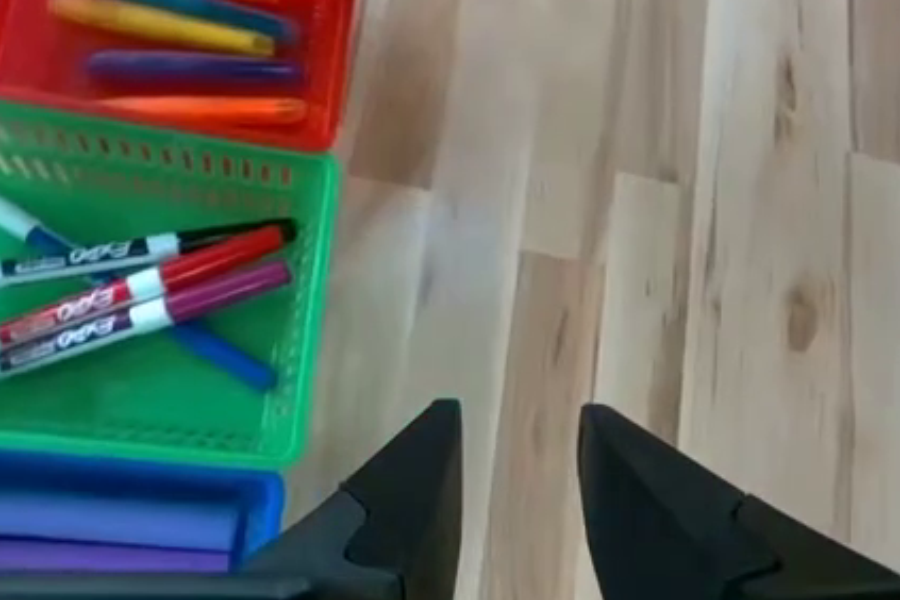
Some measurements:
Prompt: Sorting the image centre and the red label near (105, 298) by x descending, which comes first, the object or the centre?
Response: the centre

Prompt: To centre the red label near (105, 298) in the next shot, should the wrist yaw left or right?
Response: left

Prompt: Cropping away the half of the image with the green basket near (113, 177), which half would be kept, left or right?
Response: right

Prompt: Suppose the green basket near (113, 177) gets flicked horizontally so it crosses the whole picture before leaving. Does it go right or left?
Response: right

